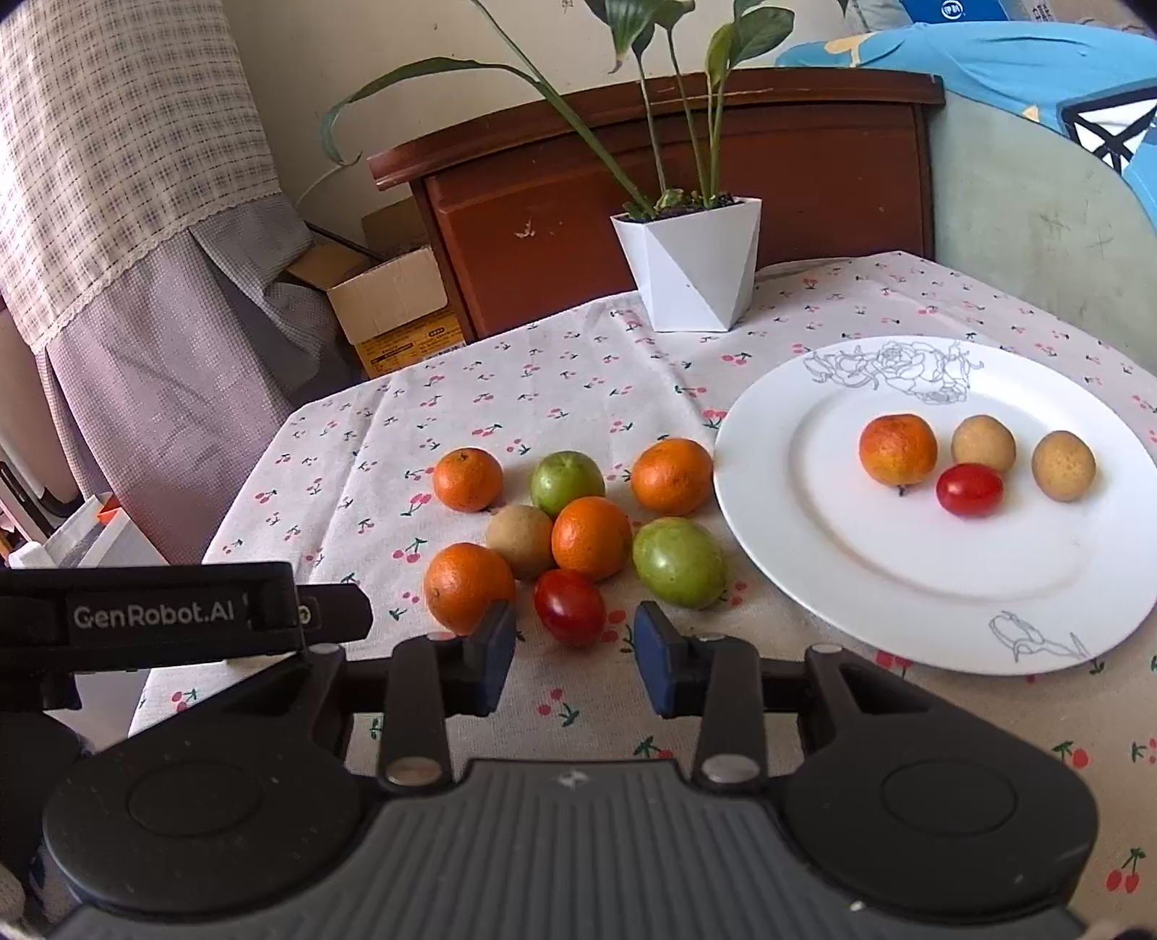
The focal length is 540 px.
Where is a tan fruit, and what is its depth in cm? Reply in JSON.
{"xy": [521, 541], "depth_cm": 18.8}
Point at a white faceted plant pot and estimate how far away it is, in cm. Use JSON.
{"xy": [691, 272], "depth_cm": 31.3}
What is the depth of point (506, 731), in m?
0.149
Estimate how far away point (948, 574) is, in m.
0.141
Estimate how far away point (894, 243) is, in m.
0.392
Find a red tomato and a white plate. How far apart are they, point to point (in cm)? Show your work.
Red tomato: at (570, 606), depth ≈ 16.4 cm
White plate: at (904, 579), depth ≈ 14.6 cm
Gap across the image ≈ 10.7 cm
Depth gap = 16.4 - 14.6 = 1.8 cm
Distance = √(gap across the image² + depth gap²) = √(10.7² + 1.8²) = 10.9 cm
